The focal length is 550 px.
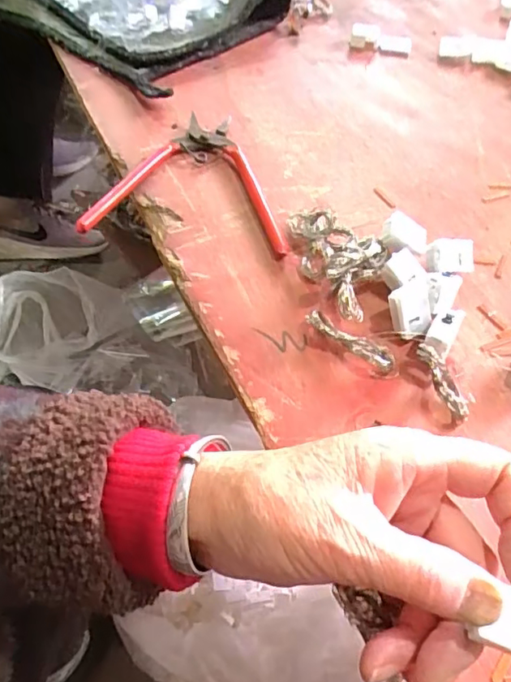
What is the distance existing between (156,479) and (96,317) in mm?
522

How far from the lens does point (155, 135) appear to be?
0.435 m

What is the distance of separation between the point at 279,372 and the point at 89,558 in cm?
13.5

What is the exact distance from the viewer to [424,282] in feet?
1.014

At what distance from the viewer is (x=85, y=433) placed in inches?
8.82

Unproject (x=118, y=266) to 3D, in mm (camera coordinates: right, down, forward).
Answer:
(-274, -148, 1096)

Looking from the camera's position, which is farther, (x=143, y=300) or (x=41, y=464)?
(x=143, y=300)

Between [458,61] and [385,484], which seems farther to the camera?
[458,61]

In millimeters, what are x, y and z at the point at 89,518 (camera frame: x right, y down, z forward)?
(-63, 67, 208)

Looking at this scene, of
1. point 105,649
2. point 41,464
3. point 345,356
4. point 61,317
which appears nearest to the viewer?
point 41,464

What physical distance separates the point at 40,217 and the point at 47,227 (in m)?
0.021

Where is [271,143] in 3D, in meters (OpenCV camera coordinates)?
(0.012, -0.153, 0.424)

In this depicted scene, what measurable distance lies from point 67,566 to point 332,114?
1.287 ft

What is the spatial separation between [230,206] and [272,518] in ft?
0.814

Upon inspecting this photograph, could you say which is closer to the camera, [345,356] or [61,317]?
[345,356]

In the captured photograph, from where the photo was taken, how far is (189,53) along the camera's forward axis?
0.490 m

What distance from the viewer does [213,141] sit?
1.359 ft

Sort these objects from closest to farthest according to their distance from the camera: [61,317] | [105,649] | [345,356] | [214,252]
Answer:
1. [345,356]
2. [214,252]
3. [105,649]
4. [61,317]

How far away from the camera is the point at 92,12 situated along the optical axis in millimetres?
512

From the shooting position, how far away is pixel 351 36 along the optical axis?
0.526 m

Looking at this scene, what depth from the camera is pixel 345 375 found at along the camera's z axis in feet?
0.981

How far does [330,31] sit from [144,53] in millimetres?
192

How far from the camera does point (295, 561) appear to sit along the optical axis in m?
0.182
